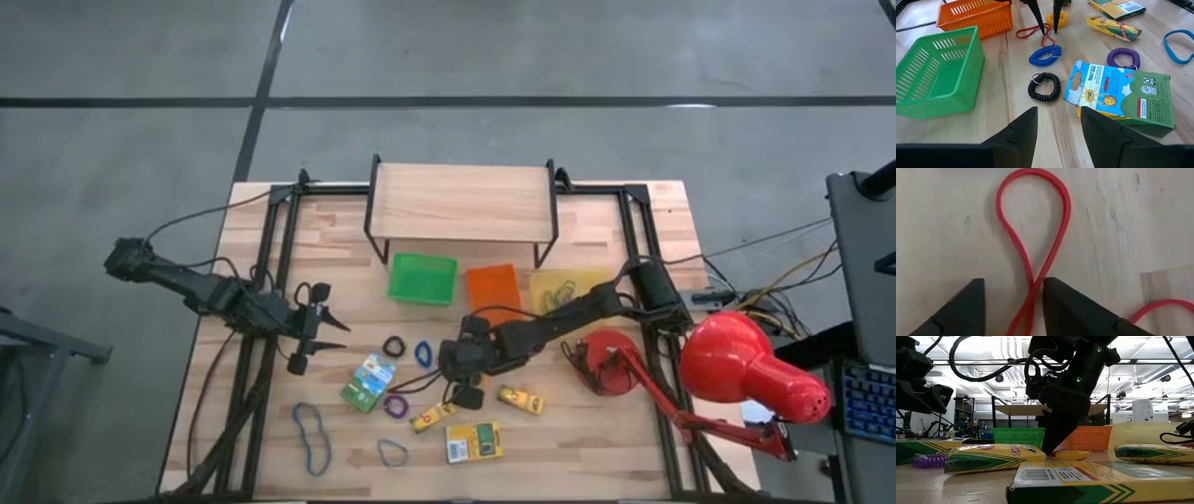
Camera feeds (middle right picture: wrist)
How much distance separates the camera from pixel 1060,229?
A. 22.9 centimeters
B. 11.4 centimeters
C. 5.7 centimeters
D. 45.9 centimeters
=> B
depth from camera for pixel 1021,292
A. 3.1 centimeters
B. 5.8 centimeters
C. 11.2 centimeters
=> C
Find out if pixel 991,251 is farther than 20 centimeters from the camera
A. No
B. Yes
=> A
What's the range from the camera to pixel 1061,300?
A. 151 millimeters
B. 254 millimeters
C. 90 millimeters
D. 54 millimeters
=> C
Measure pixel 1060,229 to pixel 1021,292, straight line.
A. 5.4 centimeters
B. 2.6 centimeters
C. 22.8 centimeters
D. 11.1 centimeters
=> B
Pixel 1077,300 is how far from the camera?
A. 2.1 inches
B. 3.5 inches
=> B
